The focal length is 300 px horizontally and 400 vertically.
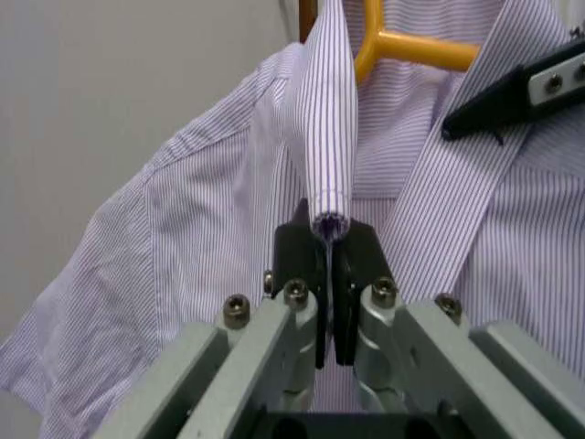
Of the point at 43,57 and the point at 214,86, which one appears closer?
the point at 43,57

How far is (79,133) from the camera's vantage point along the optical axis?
485 mm

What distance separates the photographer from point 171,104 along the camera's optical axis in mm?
590

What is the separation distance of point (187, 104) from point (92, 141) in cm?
18.7

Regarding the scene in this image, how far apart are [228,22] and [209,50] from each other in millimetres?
79

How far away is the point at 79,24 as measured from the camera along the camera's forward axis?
48.9 centimetres

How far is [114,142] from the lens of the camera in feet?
1.702

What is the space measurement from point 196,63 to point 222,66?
0.066m

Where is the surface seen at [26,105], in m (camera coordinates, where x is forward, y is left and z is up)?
(0.439, 0.396, 0.129)

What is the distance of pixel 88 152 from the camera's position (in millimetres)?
492

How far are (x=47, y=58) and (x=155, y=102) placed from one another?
16.5 cm

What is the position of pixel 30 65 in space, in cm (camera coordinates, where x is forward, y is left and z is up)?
(44.4, 39.3, 17.6)

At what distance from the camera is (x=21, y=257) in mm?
430

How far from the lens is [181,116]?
60.6cm

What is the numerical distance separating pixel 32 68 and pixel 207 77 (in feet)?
0.978

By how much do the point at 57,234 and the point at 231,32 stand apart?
47.7cm

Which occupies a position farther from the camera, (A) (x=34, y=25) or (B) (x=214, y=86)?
(B) (x=214, y=86)

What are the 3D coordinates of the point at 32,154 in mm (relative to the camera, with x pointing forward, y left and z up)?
(442, 389, 75)

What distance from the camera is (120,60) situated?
528 millimetres

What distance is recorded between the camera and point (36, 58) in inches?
17.67
